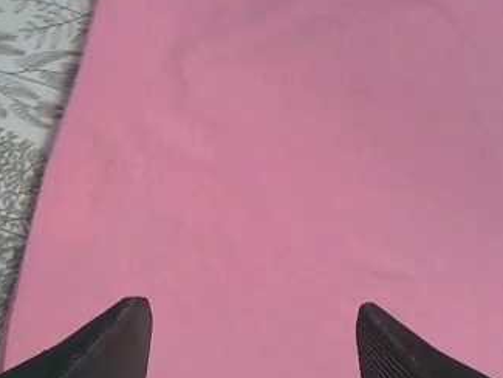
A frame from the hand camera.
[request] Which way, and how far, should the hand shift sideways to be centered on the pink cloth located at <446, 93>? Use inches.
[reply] right by 4.6 inches
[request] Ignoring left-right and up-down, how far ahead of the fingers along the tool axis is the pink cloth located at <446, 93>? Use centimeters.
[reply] 22.3 centimeters
